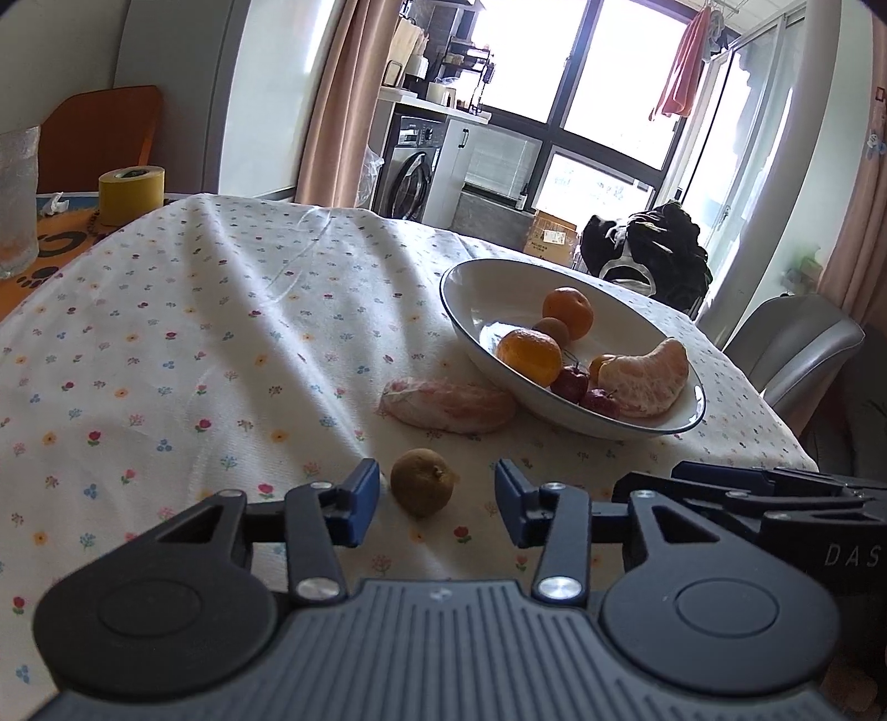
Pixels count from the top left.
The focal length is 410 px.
Query: Planning a pinch grasp on the kiwi at <423, 481>: how wide is it?
Result: 26 millimetres.
Query: For the white bowl at <491, 296> and the kiwi at <423, 481>, which is farther from the camera?
Result: The white bowl.
